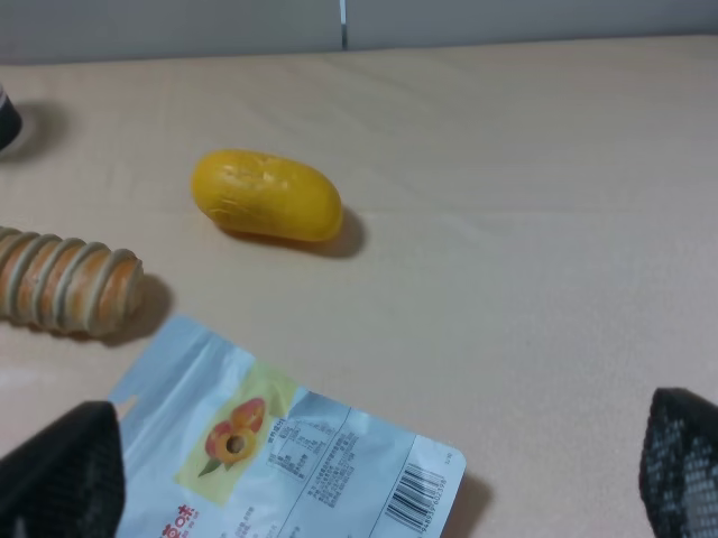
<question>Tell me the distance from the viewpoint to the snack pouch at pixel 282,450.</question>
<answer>36.0 centimeters.</answer>
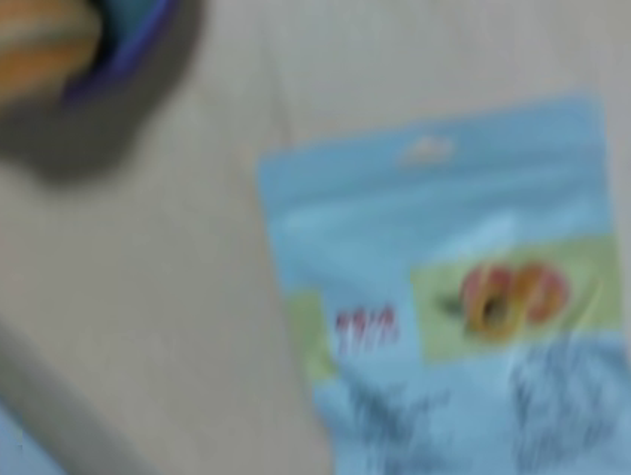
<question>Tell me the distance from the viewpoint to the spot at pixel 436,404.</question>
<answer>34.2 centimeters.</answer>
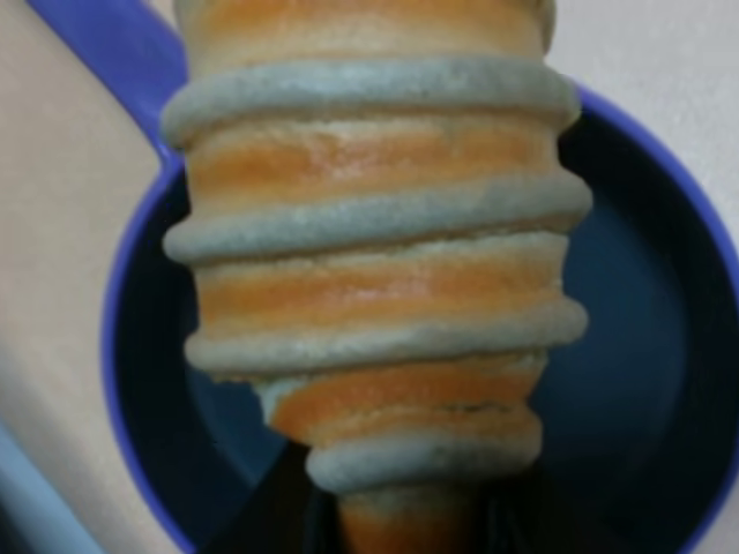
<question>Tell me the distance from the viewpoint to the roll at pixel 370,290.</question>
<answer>8.0 centimeters.</answer>
